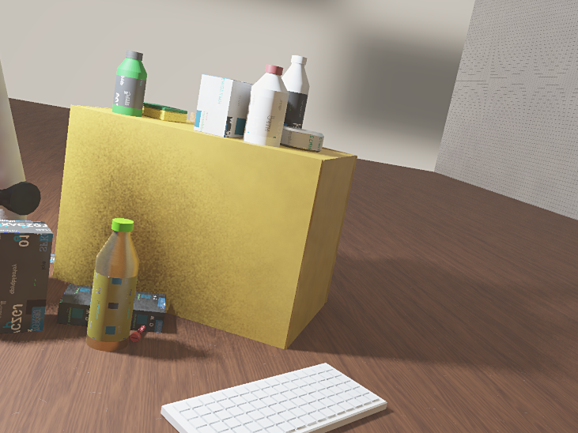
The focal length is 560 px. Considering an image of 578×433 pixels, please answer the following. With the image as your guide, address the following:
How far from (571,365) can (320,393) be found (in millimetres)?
637

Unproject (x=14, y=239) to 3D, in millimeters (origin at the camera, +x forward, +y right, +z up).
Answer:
(808, -395, -33)

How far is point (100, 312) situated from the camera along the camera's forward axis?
828 millimetres

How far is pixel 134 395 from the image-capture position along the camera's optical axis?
73.7 cm

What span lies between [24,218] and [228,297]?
0.377 metres

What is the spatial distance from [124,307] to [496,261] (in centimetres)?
155.4

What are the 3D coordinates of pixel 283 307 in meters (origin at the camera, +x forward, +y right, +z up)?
(0.950, -0.009, -0.156)

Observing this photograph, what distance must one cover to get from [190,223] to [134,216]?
0.112 metres

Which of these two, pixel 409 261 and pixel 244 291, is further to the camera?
pixel 409 261

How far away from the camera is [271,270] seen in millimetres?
948

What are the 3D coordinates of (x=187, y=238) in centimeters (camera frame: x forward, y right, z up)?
(98.8, -17.9, -3.9)

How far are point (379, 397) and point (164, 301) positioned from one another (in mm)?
401

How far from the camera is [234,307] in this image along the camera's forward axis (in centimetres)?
97.8

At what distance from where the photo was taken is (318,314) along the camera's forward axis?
3.797ft

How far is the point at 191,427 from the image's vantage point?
0.668m

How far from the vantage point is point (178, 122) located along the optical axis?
110.8 centimetres

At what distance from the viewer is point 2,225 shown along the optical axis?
0.827 metres

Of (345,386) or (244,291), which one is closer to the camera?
(345,386)

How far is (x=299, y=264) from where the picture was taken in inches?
36.66

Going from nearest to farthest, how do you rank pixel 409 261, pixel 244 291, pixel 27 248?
1. pixel 27 248
2. pixel 244 291
3. pixel 409 261

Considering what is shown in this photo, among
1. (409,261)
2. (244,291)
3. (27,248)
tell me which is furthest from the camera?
(409,261)

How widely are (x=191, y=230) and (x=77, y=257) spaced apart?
249mm
